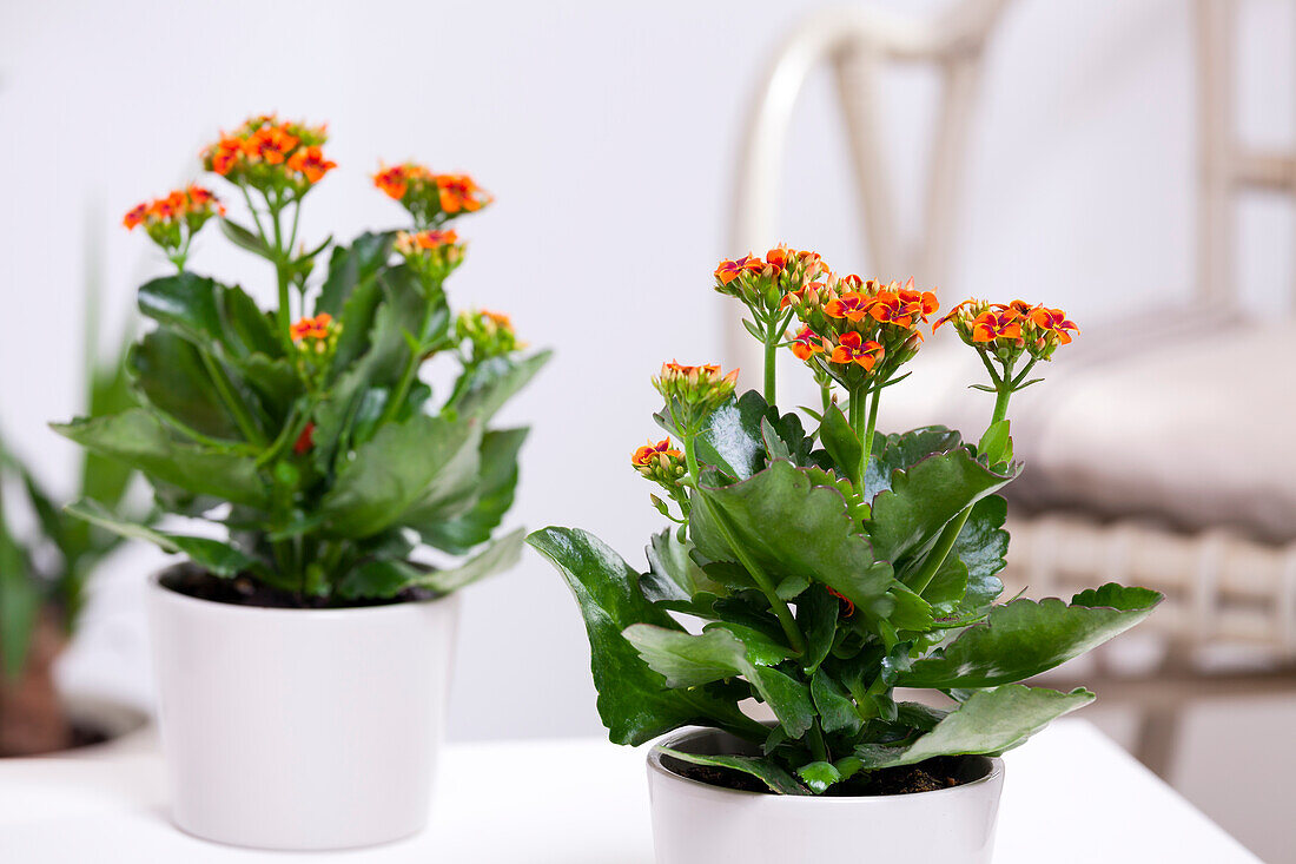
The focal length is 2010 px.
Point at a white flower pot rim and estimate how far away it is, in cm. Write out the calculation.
Pixel: (799, 799)
Edges: (648, 765), (993, 782)
Size in pixels = √((993 - 648)² + (782 - 765)²) = 345 px
Physical size ≈ 12.2 cm
Distance = focal length × physical size / size in pixels = 2010 × 12.2 / 345 = 71.1 cm
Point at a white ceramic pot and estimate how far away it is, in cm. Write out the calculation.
Pixel: (301, 718)
Edges: (158, 710), (443, 725)
Size in pixels = √((443 - 158)² + (725 - 710)²) = 285 px
Physical size ≈ 12.3 cm
Distance = focal length × physical size / size in pixels = 2010 × 12.3 / 285 = 86.7 cm
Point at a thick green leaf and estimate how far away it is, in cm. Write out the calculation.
Pixel: (1032, 639)
Edges: (897, 683), (1158, 594)
Size in pixels = √((1158 - 897)² + (683 - 594)²) = 276 px
Physical size ≈ 9.6 cm
Distance = focal length × physical size / size in pixels = 2010 × 9.6 / 276 = 69.9 cm
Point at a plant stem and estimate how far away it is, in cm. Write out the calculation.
Pixel: (967, 512)
Edges: (920, 592), (1011, 369)
Size in pixels = √((1011 - 920)² + (592 - 369)²) = 241 px
Physical size ≈ 8.2 cm
Distance = focal length × physical size / size in pixels = 2010 × 8.2 / 241 = 68.4 cm
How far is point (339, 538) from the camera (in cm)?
91.0
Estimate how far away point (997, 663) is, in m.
0.707
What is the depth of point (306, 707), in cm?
86.2
